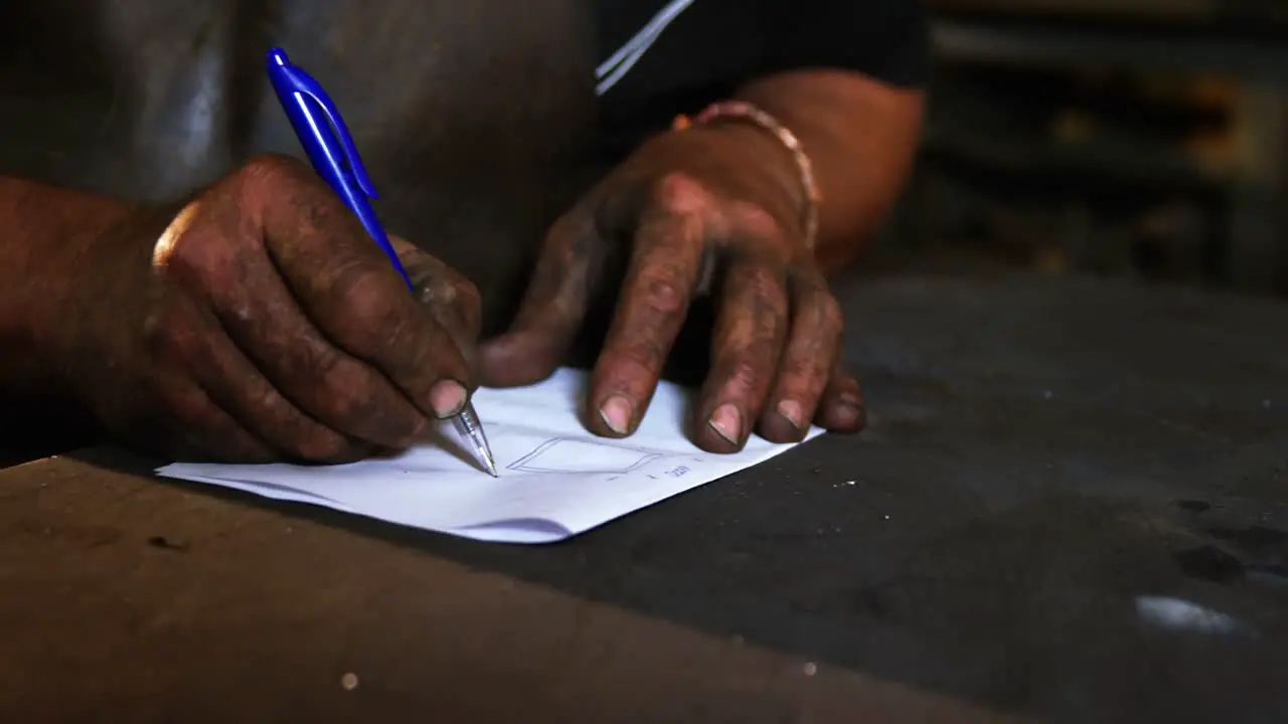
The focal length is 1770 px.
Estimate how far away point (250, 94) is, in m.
0.600
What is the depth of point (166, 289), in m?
0.463
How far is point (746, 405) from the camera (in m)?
0.523
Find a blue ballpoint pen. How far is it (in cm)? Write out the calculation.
Location: (349, 183)
Edges: (276, 48), (496, 473)
Span in the image = sqrt((496 - 276)^2 + (473 - 48)^2) = 479 px
Actual span: about 13.7 cm
Depth = focal length * actual span / span in the image = 1770 * 13.7 / 479 = 50.6 cm
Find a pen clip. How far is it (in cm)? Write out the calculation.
Location: (327, 111)
Edges: (276, 48), (375, 197)
Span in the image = sqrt((375 - 276)^2 + (197 - 48)^2) = 179 px
Actual span: about 5.0 cm
Depth = focal length * actual span / span in the image = 1770 * 5.0 / 179 = 49.4 cm
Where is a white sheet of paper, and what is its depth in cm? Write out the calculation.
Location: (528, 472)
Edges: (157, 472), (817, 430)
Span in the image = sqrt((817 - 157)^2 + (472 - 430)^2) = 661 px
Actual span: about 18.0 cm
Depth = focal length * actual span / span in the image = 1770 * 18.0 / 661 = 48.2 cm
